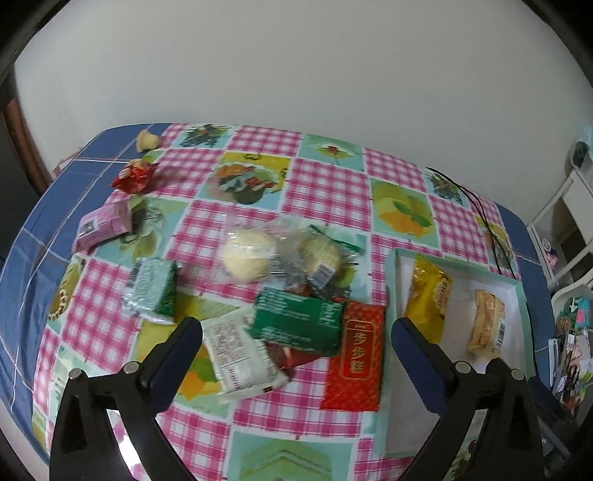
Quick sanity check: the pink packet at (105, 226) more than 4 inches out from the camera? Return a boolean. true
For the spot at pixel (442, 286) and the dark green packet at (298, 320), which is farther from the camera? the spot at pixel (442, 286)
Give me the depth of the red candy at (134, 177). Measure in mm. about 264 millimetres
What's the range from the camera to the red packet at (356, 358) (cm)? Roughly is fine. about 19 centimetres
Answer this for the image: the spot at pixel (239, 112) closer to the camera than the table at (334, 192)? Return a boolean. false
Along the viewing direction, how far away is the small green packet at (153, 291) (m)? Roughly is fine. about 0.19 metres
